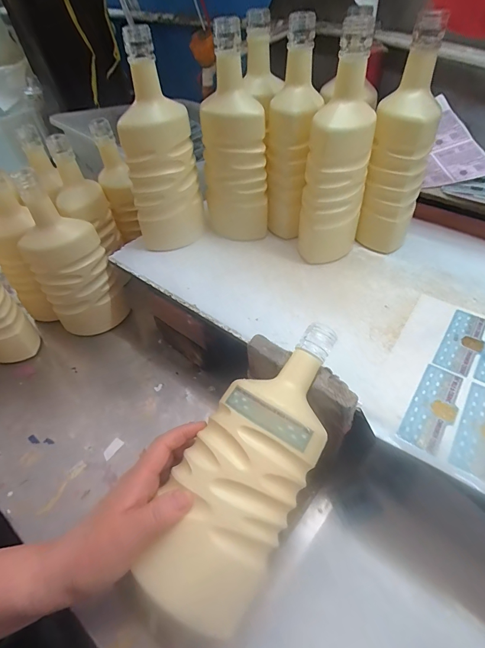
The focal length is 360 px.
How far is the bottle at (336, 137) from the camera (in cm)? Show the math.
Opposite edges: (359, 15), (324, 264)
Real size ~ 29.9 cm
Size in pixels = sqrt((359 - 324)**2 + (264 - 15)**2) = 251 px
Distance from the camera = focal length * real size / size in pixels = 360 * 29.9 / 251 = 42.9 cm
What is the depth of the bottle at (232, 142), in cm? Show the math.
Opposite edges: (224, 16), (242, 240)
Real size ~ 30.3 cm
Size in pixels = sqrt((242 - 224)**2 + (240 - 16)**2) = 225 px
Distance from the camera = focal length * real size / size in pixels = 360 * 30.3 / 225 = 48.5 cm
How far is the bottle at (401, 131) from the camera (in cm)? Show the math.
Opposite edges: (433, 10), (375, 251)
Real size ~ 30.2 cm
Size in pixels = sqrt((433 - 375)**2 + (251 - 10)**2) = 248 px
Distance from the camera = focal length * real size / size in pixels = 360 * 30.2 / 248 = 43.8 cm
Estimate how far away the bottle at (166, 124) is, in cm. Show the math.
Opposite edges: (133, 24), (178, 248)
Real size ~ 29.4 cm
Size in pixels = sqrt((178 - 133)**2 + (248 - 24)**2) = 228 px
Distance from the camera = focal length * real size / size in pixels = 360 * 29.4 / 228 = 46.4 cm
